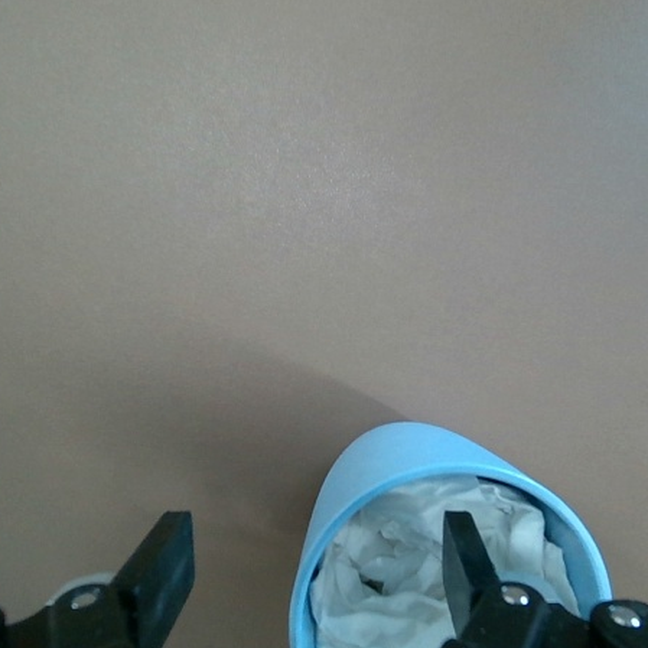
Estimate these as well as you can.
For the light blue cup, what's the left/right correction for the gripper, in centimeters? 2.4 cm right
Is the light blue cup higher or lower than the gripper's aim point in the wrist camera, and by what distance, in centimeters? 2.3 cm up
Depth estimate for the light blue cup, please. Answer in centimeters. Approximately 15.6 cm
